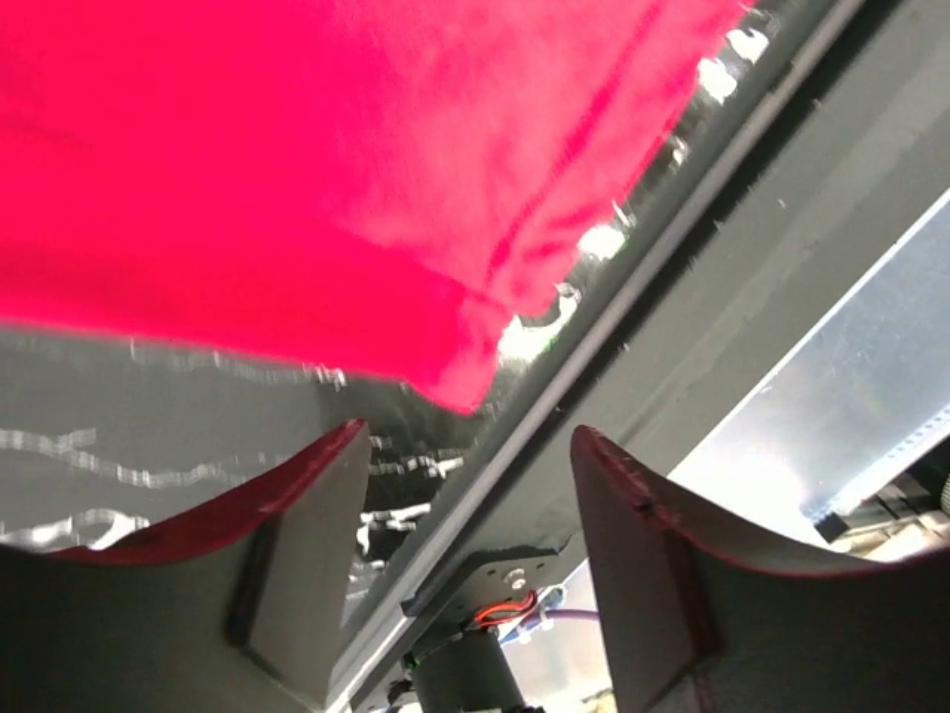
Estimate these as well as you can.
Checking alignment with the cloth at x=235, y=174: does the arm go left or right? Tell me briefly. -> Going by the photo, left.
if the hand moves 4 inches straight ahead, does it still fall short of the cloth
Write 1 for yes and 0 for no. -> 0
